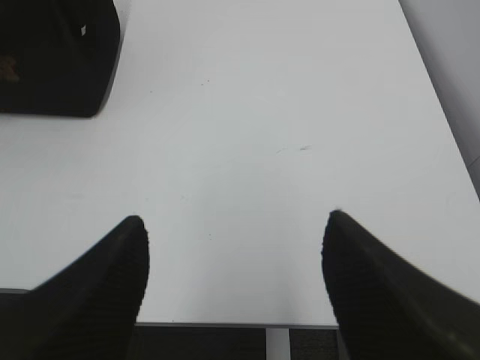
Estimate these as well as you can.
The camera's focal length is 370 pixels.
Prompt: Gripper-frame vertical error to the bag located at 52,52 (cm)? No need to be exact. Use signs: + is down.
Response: -3

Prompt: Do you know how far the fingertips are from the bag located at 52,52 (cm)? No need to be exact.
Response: 32

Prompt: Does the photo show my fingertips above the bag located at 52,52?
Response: no

